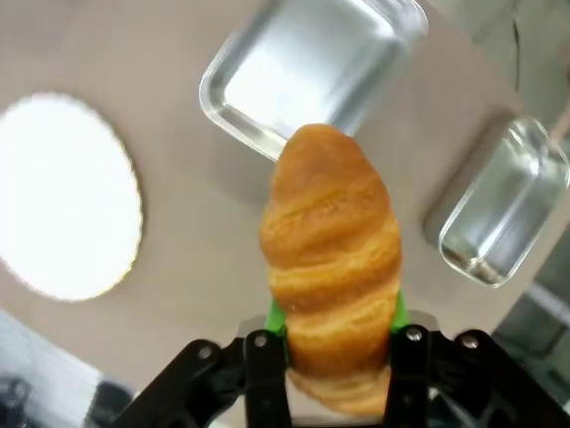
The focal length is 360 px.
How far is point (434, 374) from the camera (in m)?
0.10
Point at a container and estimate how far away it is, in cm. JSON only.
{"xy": [323, 44], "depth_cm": 32.5}
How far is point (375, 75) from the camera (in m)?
0.32
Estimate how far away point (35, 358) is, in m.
0.51
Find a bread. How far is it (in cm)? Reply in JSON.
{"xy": [330, 233], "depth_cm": 10.4}
